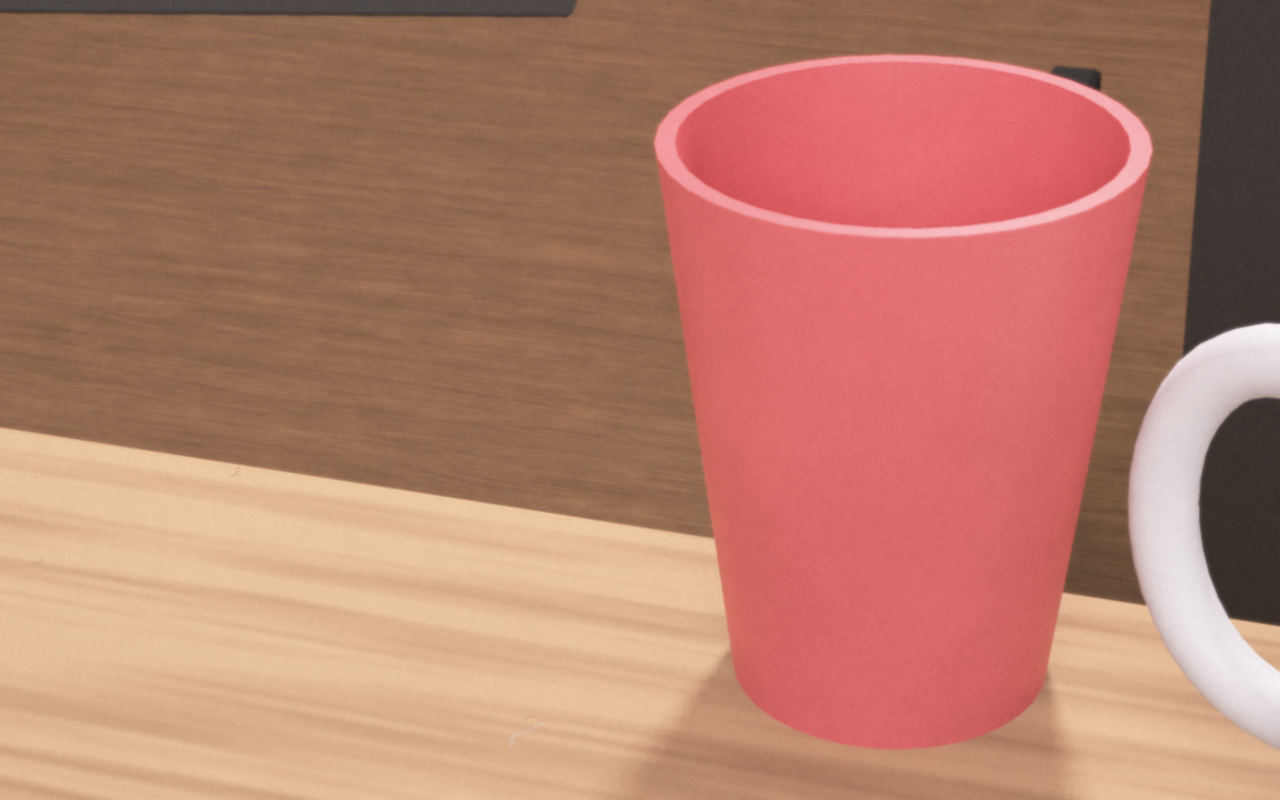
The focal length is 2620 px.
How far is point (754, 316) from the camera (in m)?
0.375
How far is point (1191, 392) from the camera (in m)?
0.363
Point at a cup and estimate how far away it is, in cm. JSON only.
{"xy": [897, 373], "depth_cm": 37.1}
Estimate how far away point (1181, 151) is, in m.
2.857
